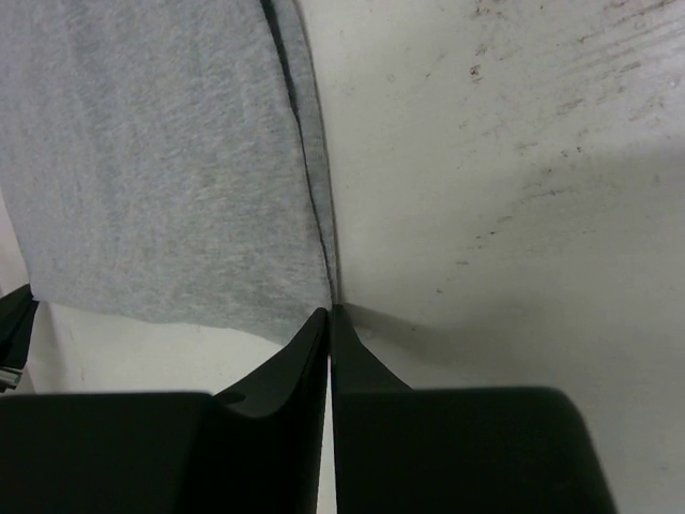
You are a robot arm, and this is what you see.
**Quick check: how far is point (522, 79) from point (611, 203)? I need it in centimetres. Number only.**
3.5

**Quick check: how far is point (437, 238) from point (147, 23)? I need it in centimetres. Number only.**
16.9

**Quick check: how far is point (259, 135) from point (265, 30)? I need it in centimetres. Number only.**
3.6

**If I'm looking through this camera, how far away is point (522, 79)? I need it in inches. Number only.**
3.8

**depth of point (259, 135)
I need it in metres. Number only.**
0.159

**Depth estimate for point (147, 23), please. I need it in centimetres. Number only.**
18.9

